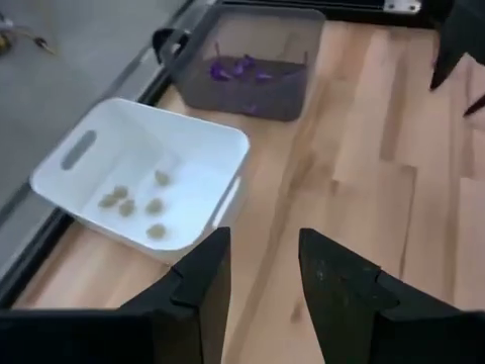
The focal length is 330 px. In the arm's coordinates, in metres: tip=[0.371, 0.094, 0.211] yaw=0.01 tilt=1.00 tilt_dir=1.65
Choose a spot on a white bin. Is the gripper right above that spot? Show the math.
White bin: at (141, 181)
Spot straight below the gripper: (278, 358)
Offset right in the image ~ -0.150 m
Offset up in the image ~ 0.195 m
Image right, in the arm's axes = (cos(yaw), sin(yaw)) = (cos(0.01), sin(0.01)) = (1.000, 0.010)
Image up, in the arm's axes = (-sin(yaw), cos(yaw)) = (-0.010, 1.000)
Move = offset right * image right + offset up * image up = -0.150 * (1.000, 0.010) + 0.195 * (-0.010, 1.000) = (-0.152, 0.194) m
Goal = tip + move = (0.371, 0.094) + (-0.152, 0.194) = (0.219, 0.288) m
Distance to move = sqrt((-0.152)**2 + 0.194**2) = 0.246 m
Lined up (within 0.02 m)? 0.246 >= 0.02, so no
